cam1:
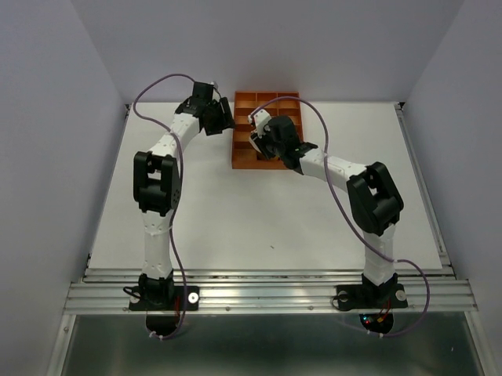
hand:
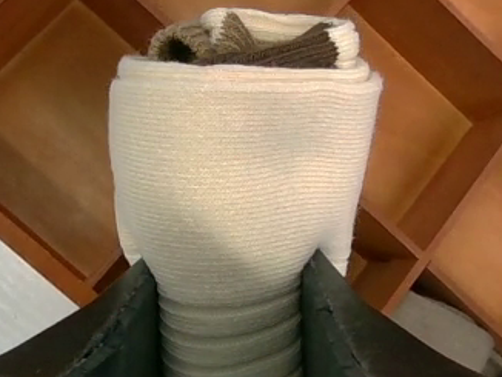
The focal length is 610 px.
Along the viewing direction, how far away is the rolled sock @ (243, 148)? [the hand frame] 11.4 cm
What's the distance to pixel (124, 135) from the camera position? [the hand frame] 11.8 cm
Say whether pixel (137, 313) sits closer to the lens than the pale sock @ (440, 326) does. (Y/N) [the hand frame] Y
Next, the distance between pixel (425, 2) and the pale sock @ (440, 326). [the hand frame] 12.7 cm
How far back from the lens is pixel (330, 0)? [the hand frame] 27.3 cm
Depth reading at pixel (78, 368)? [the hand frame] 7.9 cm
